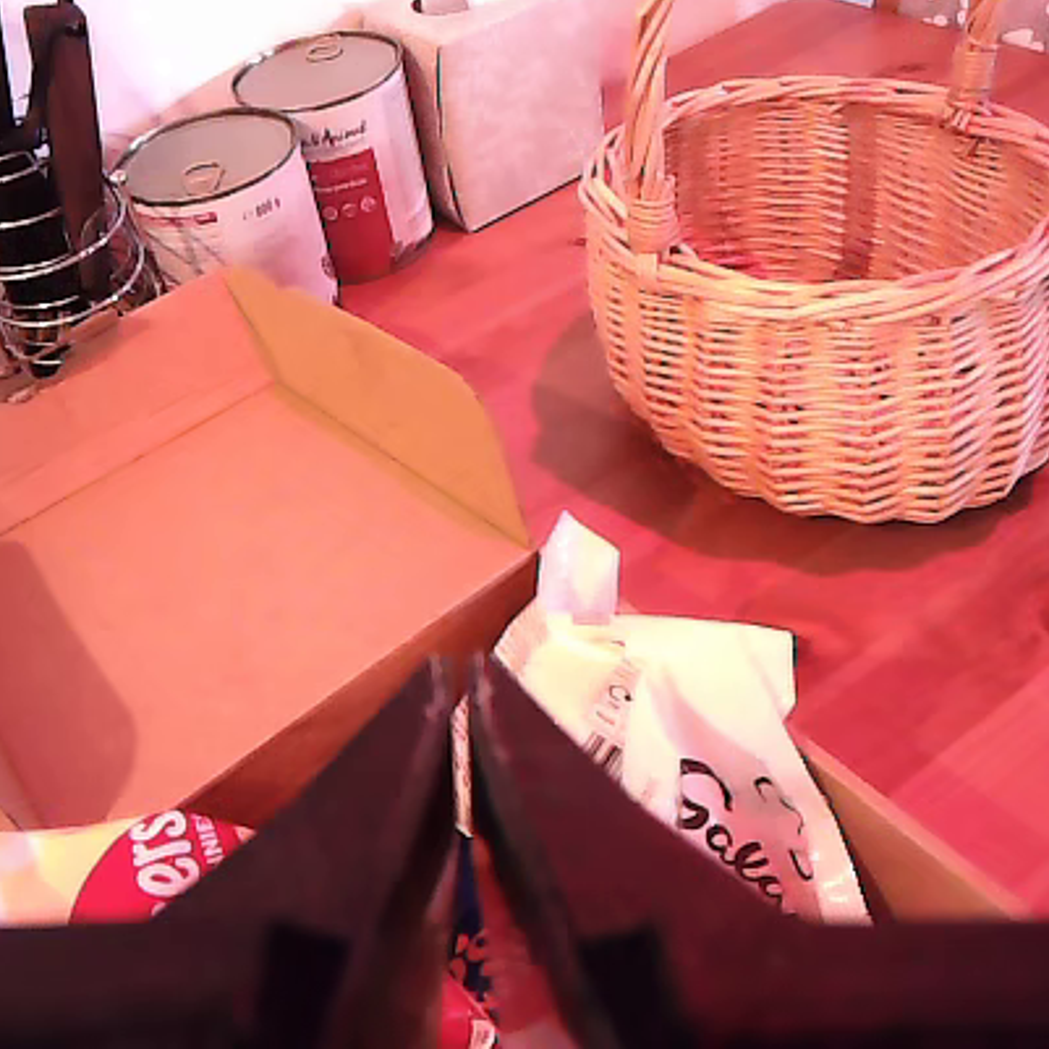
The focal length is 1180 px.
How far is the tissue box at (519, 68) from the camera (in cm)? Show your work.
Real size ≈ 12.2 cm
Opposite edges: (413, 119), (595, 32)
Size in the image = √((595 - 413)² + (119 - 32)²) = 202 px
Depth = focal length × real size / size in the image = 1180 × 12.2 / 202 = 71.3 cm
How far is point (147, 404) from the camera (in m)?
0.561
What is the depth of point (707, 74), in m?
0.847
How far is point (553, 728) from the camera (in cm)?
11.0
